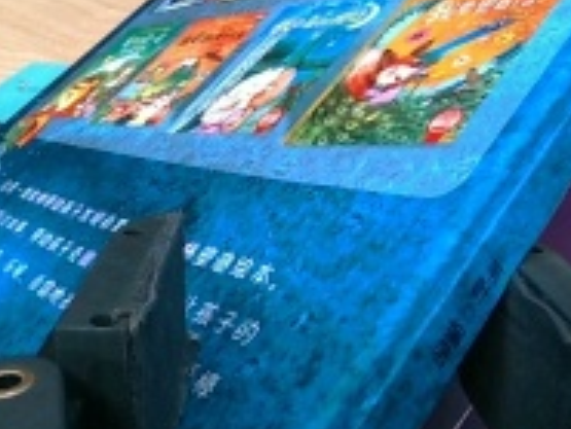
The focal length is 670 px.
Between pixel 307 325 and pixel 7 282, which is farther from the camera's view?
pixel 7 282

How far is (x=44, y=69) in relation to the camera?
1.222 feet

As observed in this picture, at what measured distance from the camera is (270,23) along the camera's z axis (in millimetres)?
192

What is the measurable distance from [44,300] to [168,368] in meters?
0.067

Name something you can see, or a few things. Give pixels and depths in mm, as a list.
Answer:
- blue book (282,192): 112 mm

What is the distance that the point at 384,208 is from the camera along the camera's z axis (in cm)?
9.4

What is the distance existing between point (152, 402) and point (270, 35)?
0.433ft

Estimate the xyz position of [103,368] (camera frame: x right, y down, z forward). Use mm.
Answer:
(-19, 16, 69)

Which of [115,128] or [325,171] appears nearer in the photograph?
[325,171]

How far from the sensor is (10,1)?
46.6 cm

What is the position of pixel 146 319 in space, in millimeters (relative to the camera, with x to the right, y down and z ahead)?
(-15, 12, 72)

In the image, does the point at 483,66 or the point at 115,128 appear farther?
the point at 115,128

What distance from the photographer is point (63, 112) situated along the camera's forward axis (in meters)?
0.219

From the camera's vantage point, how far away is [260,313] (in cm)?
9.3

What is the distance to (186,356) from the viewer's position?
9.0cm

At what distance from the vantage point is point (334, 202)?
0.100 metres

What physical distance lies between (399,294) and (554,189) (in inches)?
1.00
